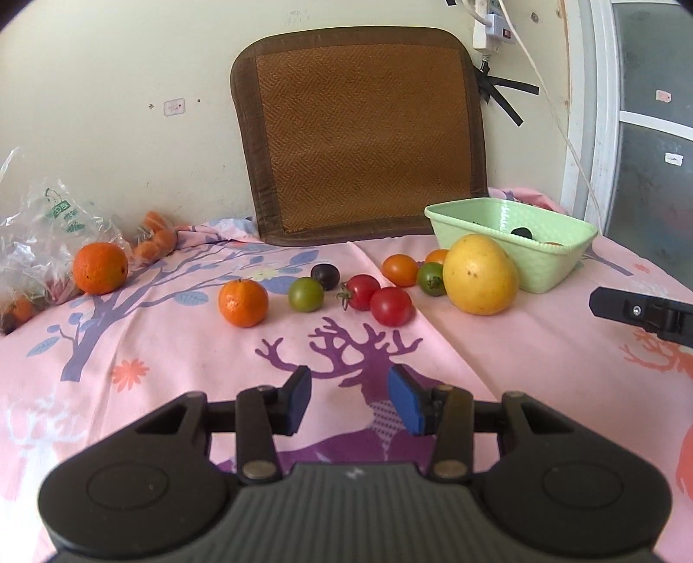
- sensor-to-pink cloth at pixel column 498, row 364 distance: 19.3 centimetres
